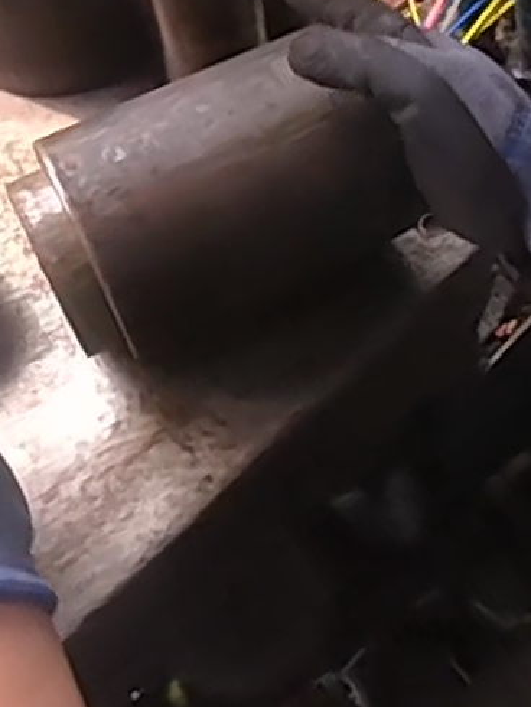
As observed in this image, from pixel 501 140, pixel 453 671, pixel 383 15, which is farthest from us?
pixel 453 671

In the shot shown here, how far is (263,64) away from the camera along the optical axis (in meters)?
0.448

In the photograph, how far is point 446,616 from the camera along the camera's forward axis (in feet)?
2.738

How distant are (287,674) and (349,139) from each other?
506 mm

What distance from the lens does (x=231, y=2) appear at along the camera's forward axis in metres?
0.526

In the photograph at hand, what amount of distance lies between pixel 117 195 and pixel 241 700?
0.517 m

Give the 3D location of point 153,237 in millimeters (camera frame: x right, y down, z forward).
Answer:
(-47, -49, 426)

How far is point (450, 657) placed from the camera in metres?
0.826

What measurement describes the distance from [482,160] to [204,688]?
1.809 feet

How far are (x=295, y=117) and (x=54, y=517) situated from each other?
0.212m

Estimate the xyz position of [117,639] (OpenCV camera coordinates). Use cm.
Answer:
(-11.2, 21.6, 82.1)

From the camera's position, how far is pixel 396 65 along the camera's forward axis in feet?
1.301

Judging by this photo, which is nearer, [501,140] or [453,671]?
[501,140]

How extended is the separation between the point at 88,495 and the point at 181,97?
0.187 m

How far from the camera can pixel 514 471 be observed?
87.6 cm

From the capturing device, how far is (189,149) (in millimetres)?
430

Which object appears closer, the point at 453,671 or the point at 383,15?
the point at 383,15

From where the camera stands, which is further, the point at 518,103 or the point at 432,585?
the point at 432,585

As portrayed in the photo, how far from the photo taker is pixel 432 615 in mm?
836

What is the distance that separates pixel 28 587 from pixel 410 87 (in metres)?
0.235

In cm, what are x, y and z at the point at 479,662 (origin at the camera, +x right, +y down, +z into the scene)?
(17.2, 24.4, 83.3)

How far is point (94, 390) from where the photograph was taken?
510 millimetres

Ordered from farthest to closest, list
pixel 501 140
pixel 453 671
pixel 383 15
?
pixel 453 671, pixel 383 15, pixel 501 140
